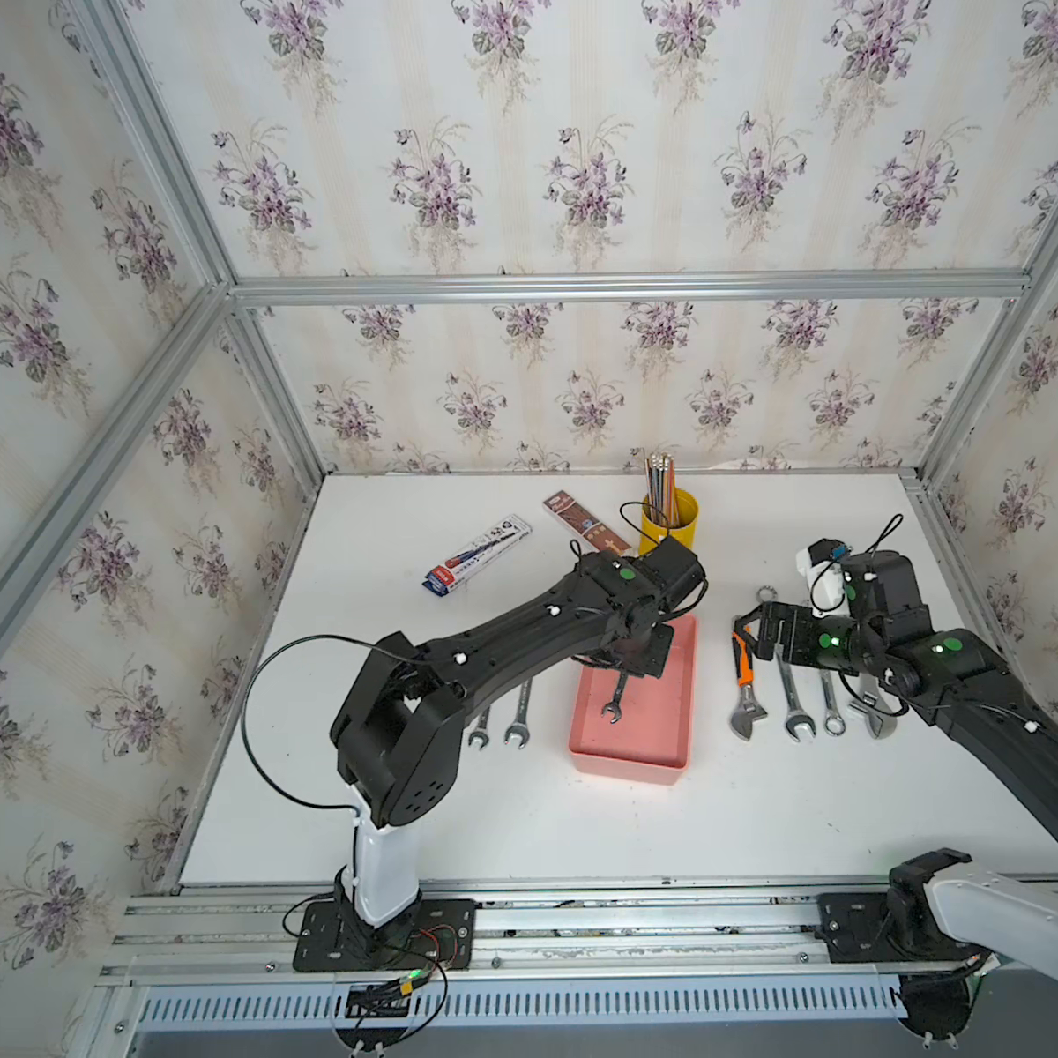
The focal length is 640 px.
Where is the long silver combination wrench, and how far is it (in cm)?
(800, 717), 91.9 cm
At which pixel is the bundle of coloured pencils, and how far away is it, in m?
(663, 475), 1.015 m
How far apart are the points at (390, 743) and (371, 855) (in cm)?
13.3
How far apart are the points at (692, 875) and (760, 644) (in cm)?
31.5
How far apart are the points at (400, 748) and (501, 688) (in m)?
0.088
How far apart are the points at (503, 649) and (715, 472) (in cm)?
83.1
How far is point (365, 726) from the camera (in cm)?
50.3
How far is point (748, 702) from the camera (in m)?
0.930
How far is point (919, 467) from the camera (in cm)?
126.9
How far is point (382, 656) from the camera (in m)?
0.490
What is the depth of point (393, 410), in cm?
115.4
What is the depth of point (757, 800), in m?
0.850
